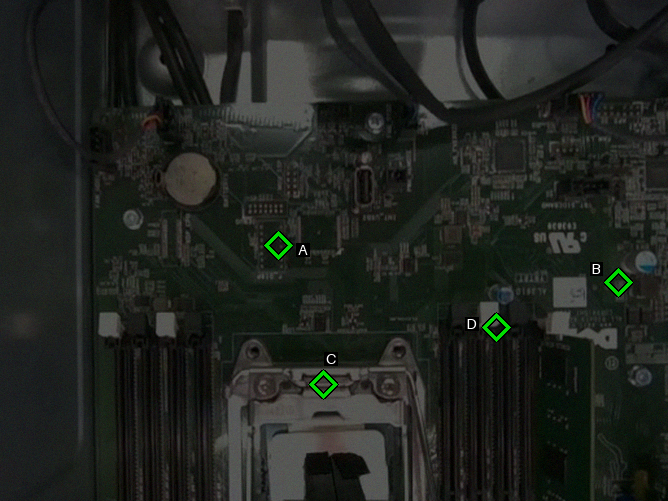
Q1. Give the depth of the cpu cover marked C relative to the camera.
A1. 0.190 m.

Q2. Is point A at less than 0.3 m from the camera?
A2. Yes.

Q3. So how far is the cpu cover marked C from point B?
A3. 0.120 m.

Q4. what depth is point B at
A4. 0.204 m.

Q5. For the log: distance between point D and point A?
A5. 0.087 m.

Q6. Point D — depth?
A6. 0.193 m.

